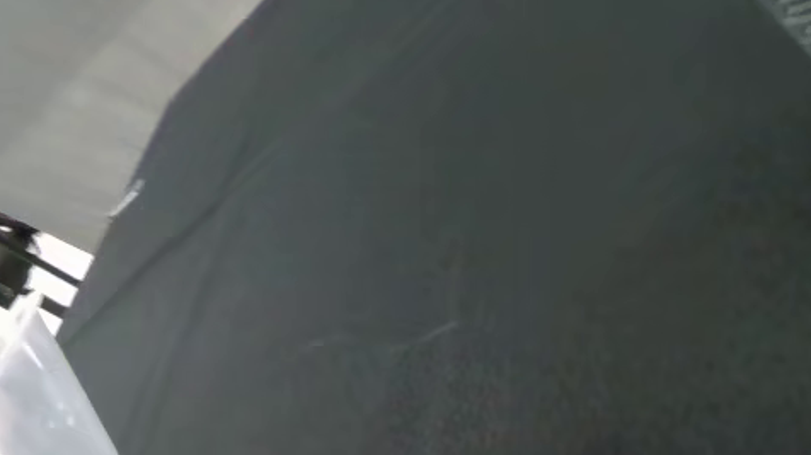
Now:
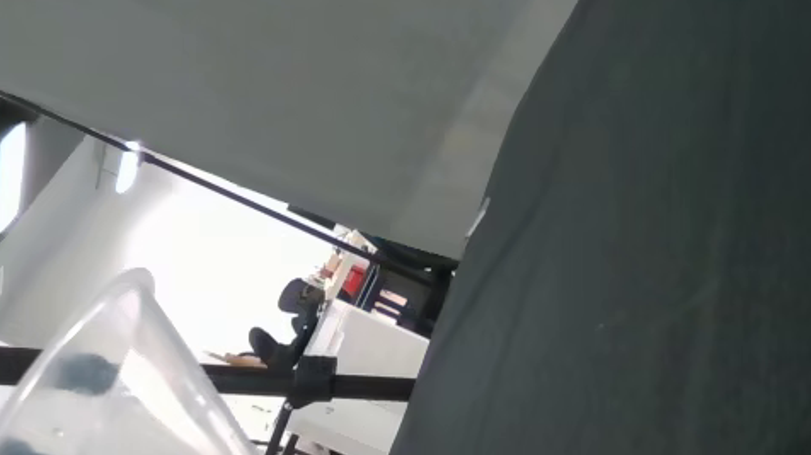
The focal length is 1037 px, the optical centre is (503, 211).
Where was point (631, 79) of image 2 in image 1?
[340, 103]
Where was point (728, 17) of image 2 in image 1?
[457, 78]
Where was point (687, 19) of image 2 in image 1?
[408, 64]
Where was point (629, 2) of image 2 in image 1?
[333, 23]
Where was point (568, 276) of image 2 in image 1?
[267, 286]
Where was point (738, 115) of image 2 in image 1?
[472, 174]
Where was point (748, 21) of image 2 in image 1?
[480, 88]
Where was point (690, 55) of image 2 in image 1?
[414, 101]
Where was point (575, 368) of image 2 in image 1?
[282, 379]
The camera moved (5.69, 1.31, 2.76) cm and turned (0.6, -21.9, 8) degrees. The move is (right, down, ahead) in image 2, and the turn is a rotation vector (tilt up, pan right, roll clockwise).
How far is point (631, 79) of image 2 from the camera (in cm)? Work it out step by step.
Same point in image 1: (340, 103)
Lens distortion: small
Without the rotation = (340, 103) rotated by (-0.6, 21.9, -8) degrees = (727, 109)
Disparity in x = 727 − 631 = 96 px
Pixels from centre = 727 − 503 = 224 px
Depth = (focal length × move right − pixels from centre × move ahead) ÷ disparity = (1037 × 5.69 − 224 × 2.76) ÷ 96 = (5900.53 − 618.24) ÷ 96 = 5282.29 ÷ 96 = 55.0 cm
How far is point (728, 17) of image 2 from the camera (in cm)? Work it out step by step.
Same point in image 1: (457, 78)
Lens distortion: small
Without the rotation = (457, 78) rotated by (-0.6, 21.9, -8) degrees = (847, 61)
Disparity in x = 847 − 728 = 119 px
Pixels from centre = 847 − 503 = 344 px
Depth = (focal length × move right − pixels from centre × move ahead) ÷ disparity = (1037 × 5.69 − 344 × 2.76) ÷ 119 = (5900.53 − 949.44) ÷ 119 = 4951.09 ÷ 119 = 41.6 cm
